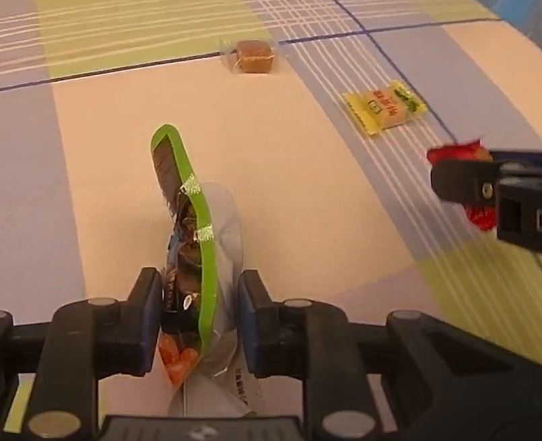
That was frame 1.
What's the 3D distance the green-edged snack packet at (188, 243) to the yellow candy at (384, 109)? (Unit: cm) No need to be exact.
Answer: 18 centimetres
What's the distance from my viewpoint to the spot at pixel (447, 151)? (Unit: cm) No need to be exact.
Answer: 22 centimetres
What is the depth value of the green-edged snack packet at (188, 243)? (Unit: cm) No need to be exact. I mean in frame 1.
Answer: 15 centimetres
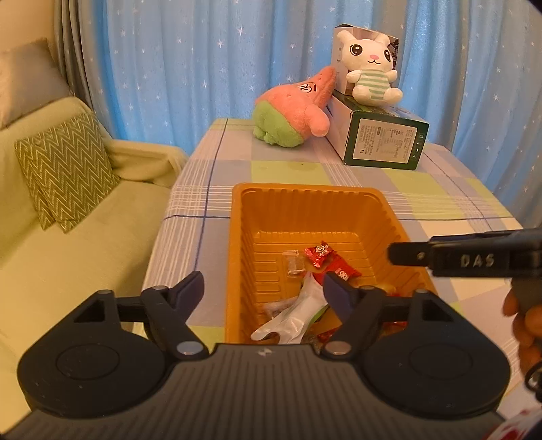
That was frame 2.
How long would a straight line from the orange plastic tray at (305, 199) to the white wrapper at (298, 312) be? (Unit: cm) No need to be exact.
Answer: 17 centimetres
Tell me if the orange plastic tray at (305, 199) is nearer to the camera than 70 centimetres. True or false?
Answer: true
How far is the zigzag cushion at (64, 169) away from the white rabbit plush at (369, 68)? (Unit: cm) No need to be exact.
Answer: 103 centimetres
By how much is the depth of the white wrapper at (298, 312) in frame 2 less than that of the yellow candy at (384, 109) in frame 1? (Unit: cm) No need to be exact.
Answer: 6 centimetres
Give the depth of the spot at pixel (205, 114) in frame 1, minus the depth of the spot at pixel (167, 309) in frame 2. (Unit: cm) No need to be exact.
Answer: 19 centimetres
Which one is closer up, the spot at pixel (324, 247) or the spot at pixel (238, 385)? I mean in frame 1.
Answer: the spot at pixel (238, 385)
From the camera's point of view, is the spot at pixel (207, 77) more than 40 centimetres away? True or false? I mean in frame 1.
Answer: false
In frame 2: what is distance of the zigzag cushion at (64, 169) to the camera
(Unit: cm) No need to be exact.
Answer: 73 centimetres
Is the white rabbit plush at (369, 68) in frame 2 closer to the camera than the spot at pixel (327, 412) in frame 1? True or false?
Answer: false
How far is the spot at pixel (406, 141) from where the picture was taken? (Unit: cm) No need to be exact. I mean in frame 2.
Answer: 50 centimetres
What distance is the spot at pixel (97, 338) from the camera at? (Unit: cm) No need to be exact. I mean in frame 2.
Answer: 6 centimetres
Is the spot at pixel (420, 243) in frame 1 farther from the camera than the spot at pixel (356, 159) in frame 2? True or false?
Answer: false
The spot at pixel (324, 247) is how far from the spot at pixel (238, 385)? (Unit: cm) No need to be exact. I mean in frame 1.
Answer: 10 centimetres
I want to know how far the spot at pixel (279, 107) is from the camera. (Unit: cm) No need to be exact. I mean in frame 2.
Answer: 52 centimetres
